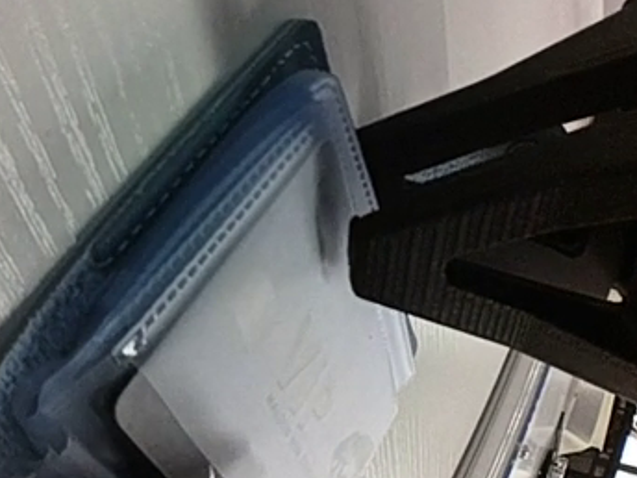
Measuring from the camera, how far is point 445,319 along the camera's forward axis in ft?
0.358

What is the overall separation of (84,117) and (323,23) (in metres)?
0.058

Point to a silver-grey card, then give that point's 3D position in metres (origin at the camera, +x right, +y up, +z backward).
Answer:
(260, 384), at (-0.009, -0.022, -0.096)

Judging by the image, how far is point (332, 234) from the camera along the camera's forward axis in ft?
0.351

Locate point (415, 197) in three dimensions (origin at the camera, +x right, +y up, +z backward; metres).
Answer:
(0.015, 0.007, -0.100)

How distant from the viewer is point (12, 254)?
66 millimetres

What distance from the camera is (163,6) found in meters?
0.079

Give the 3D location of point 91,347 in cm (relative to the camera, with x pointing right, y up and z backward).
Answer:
(-2.6, -1.3, -6.9)

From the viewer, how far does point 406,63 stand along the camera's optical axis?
0.153 metres

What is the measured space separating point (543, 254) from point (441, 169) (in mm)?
28

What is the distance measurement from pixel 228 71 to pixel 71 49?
0.030m

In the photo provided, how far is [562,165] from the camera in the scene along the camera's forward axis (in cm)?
9.0

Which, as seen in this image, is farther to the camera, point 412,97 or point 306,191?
point 412,97

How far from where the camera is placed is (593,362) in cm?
11.0

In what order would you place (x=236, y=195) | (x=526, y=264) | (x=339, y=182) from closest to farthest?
(x=236, y=195) < (x=339, y=182) < (x=526, y=264)

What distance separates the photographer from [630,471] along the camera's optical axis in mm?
4509
